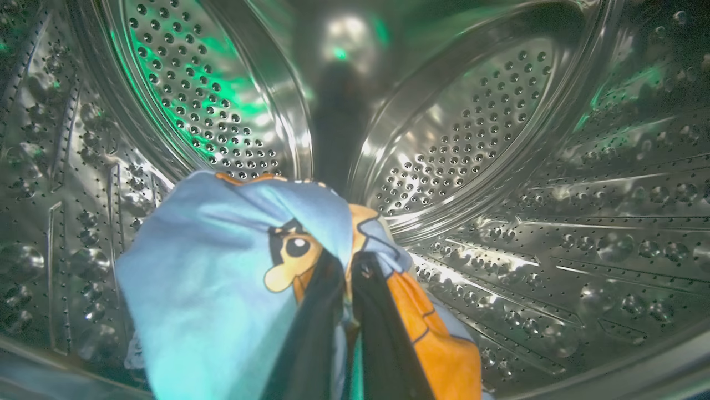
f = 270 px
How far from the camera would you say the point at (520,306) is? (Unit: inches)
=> 9.9 in
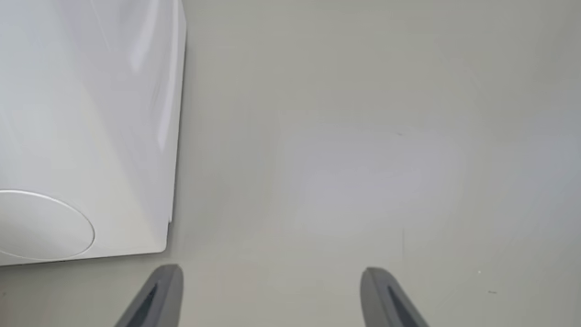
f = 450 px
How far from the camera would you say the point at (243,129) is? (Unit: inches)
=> 22.0 in
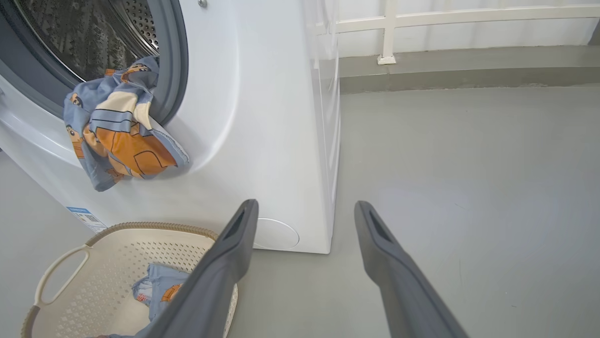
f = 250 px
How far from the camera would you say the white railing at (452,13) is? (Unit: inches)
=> 31.4 in
